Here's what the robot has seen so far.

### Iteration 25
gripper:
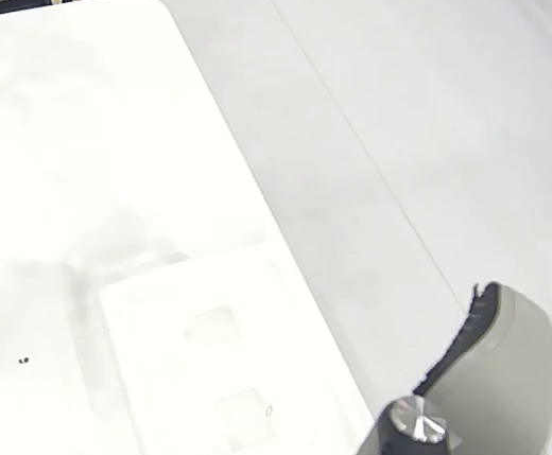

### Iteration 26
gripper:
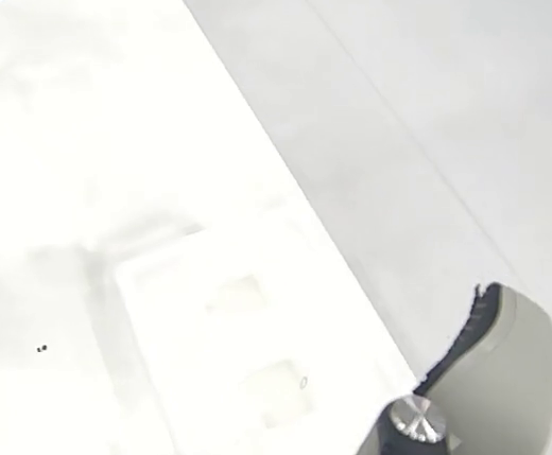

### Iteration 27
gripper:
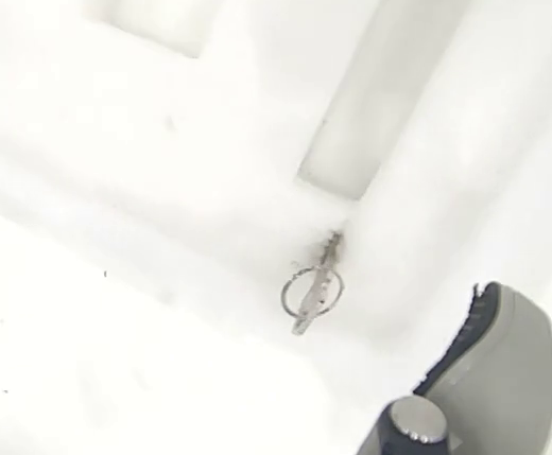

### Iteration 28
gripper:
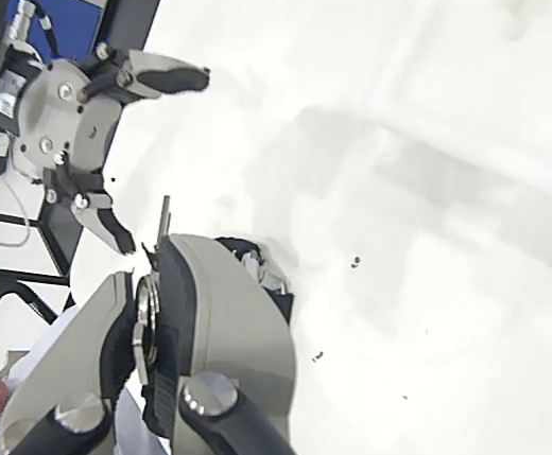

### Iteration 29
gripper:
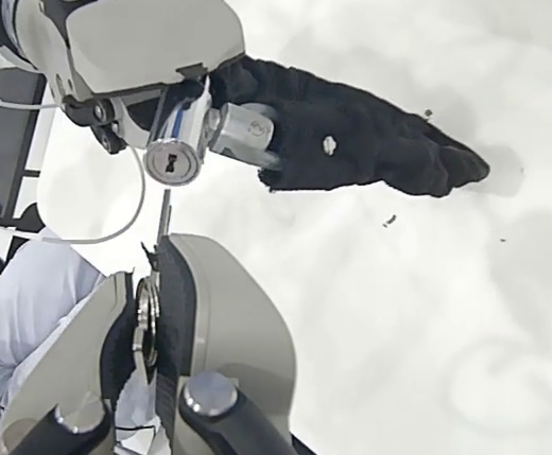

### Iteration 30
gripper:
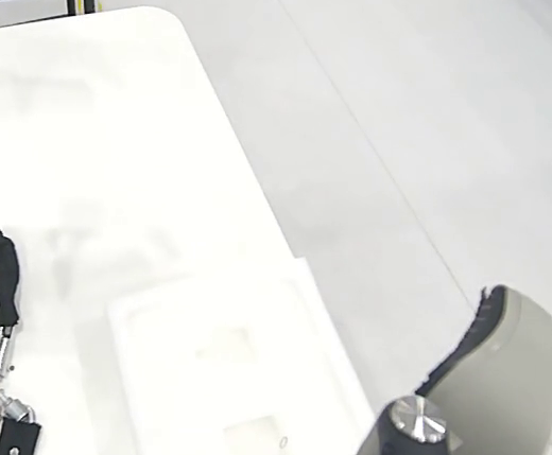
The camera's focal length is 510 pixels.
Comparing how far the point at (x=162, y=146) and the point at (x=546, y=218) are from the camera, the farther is the point at (x=546, y=218).
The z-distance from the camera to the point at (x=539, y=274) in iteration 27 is 0.21 m.
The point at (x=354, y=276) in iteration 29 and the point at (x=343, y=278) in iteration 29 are 0.01 m apart.
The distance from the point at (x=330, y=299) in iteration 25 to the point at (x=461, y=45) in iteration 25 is 1.08 m.
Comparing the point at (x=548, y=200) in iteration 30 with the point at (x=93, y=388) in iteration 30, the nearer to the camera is the point at (x=93, y=388) in iteration 30.
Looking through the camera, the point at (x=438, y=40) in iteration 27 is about 0.16 m away.
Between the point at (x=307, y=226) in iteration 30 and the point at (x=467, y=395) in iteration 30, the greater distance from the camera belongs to the point at (x=307, y=226) in iteration 30.
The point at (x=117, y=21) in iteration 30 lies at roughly 0.68 m from the camera.
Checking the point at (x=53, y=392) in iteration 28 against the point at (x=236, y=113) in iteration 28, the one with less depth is the point at (x=53, y=392) in iteration 28.
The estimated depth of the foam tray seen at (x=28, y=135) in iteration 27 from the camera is 0.19 m.
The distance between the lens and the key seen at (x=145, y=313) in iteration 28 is 0.11 m.
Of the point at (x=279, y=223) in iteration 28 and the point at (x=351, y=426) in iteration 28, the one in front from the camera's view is the point at (x=351, y=426) in iteration 28.
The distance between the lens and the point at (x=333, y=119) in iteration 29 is 0.20 m.
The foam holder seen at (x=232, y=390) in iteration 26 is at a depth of 0.42 m.
